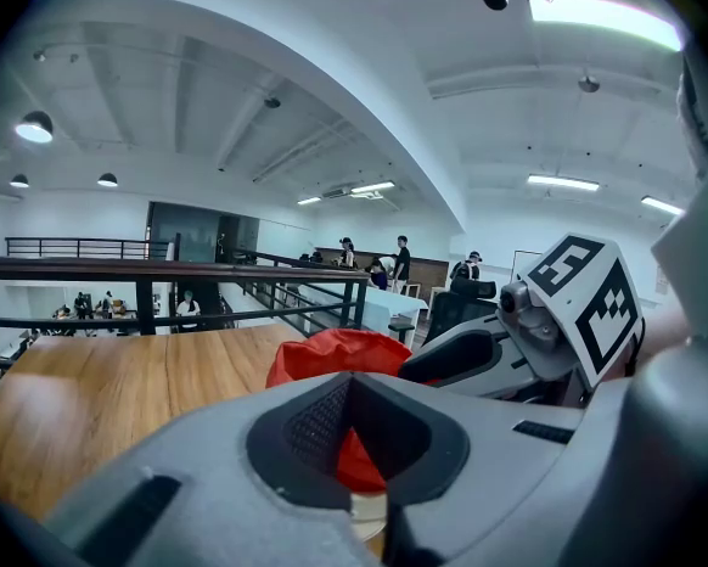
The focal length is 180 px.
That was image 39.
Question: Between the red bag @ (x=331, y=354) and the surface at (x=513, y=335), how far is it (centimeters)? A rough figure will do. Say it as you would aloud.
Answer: Seventeen centimetres

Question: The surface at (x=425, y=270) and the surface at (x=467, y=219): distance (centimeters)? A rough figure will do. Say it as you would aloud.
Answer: One hundred seventy-four centimetres

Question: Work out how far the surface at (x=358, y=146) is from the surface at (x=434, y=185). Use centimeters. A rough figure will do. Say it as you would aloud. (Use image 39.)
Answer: Two hundred sixteen centimetres

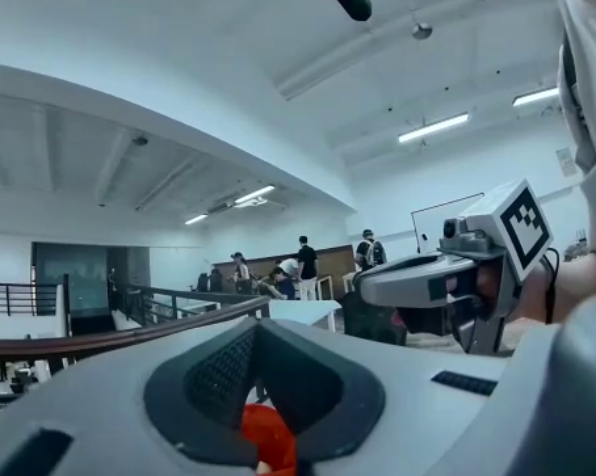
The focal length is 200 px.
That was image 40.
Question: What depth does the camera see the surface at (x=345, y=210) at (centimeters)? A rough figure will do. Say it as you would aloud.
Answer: Four hundred forty-five centimetres

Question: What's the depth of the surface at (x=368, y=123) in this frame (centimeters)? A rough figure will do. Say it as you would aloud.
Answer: Three hundred forty-eight centimetres

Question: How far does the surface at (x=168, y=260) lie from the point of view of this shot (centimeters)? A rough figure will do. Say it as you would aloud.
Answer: Five hundred fifty-nine centimetres

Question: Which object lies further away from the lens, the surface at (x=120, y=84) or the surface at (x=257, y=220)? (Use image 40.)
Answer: The surface at (x=257, y=220)

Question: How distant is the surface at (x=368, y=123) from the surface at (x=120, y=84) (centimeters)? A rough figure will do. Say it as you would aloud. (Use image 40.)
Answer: Three hundred ninety-three centimetres

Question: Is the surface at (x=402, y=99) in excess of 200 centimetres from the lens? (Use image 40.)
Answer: Yep

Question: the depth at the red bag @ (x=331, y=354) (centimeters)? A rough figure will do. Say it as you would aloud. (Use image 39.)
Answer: Nineteen centimetres

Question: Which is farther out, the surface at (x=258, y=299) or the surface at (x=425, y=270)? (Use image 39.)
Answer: The surface at (x=425, y=270)

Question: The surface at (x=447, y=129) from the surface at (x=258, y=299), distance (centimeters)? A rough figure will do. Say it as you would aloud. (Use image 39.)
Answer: Four hundred eighteen centimetres

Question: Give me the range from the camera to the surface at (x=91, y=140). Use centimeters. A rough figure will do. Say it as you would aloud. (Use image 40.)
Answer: Two hundred eleven centimetres

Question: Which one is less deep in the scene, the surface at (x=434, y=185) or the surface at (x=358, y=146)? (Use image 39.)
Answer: The surface at (x=434, y=185)

